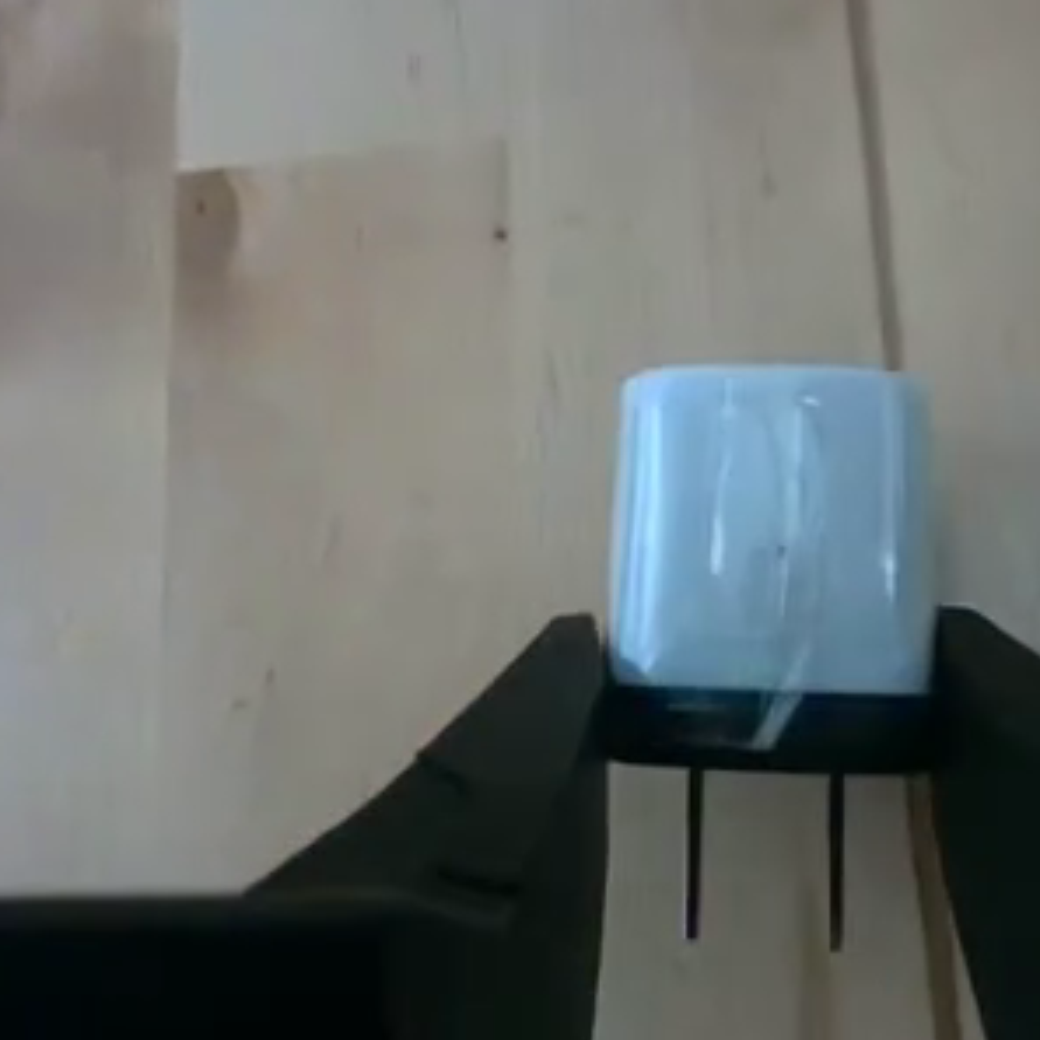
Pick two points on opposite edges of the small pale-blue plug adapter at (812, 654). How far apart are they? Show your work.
Physical span ~ 2.6 cm
Opposite edges: (606, 639), (934, 663)
Span in pixels = sqrt((934 - 606)**2 + (663 - 639)**2) = 329 px
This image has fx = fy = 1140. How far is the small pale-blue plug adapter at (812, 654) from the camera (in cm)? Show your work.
Distance from the camera = focal length * physical span / span in pixels = 1140 * 2.6 / 329 = 9.0 cm
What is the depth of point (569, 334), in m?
0.128
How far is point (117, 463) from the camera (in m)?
0.134
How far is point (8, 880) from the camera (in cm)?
12.7
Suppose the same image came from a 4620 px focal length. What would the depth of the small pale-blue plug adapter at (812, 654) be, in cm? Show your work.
Distance from the camera = focal length * physical span / span in pixels = 4620 * 2.6 / 329 = 36.5 cm
